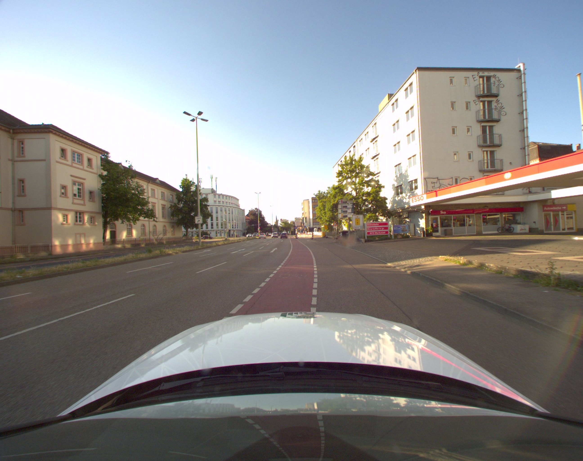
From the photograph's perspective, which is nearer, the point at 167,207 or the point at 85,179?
the point at 85,179

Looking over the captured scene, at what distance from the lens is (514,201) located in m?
24.4

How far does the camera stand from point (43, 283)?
288 inches

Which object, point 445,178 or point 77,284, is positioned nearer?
point 77,284

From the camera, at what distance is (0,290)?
6427 mm

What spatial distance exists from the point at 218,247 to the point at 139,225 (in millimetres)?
26887

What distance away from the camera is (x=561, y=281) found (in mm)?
4726

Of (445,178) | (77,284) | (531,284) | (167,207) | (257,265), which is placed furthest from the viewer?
(167,207)

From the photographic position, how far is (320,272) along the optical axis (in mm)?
8293

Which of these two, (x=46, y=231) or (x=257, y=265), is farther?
(x=46, y=231)

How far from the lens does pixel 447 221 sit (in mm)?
28151

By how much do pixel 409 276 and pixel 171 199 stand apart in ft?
190

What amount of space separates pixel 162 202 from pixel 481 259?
182 feet

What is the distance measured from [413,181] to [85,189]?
3897 cm

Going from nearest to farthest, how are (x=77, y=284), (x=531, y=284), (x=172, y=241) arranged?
(x=531, y=284) < (x=77, y=284) < (x=172, y=241)

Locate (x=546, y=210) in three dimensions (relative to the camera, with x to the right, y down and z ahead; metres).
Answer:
(26.97, -1.96, 23.45)

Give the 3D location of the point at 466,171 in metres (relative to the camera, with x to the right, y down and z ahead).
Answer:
(18.84, -6.32, 24.10)

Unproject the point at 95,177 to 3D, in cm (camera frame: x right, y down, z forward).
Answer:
(-2536, -646, 2771)

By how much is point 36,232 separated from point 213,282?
1120 inches

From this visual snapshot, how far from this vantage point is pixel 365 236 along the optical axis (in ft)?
87.2

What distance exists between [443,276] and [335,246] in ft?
46.2

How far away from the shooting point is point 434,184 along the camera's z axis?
23758mm

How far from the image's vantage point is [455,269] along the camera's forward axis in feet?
24.1
